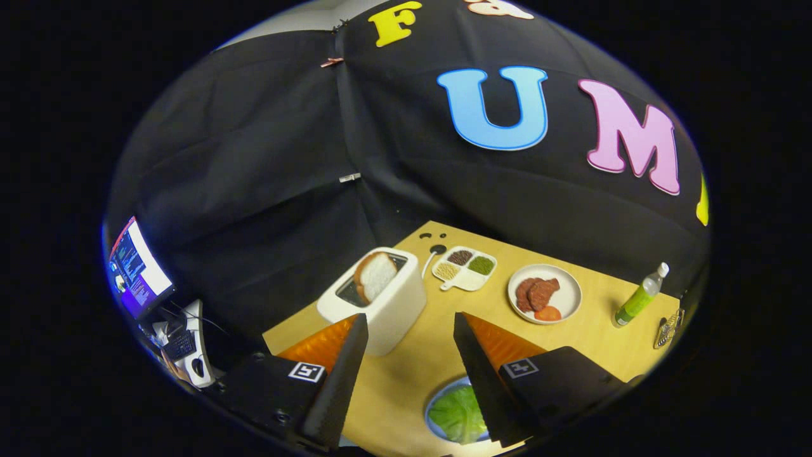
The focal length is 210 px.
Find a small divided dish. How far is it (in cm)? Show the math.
Pixel: (464, 268)
Edges: (432, 267), (495, 269)
Size in pixels = √((495 - 432)² + (269 - 267)²) = 63 px
Physical size ≈ 17.5 cm
Depth = focal length × physical size / size in pixels = 210 × 17.5 / 63 = 58.3 cm
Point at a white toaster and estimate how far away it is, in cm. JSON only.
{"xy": [393, 310], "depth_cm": 34.1}
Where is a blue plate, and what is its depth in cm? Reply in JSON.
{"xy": [464, 381], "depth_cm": 28.3}
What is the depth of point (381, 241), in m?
1.085
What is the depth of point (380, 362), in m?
0.351
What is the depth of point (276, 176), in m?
0.640
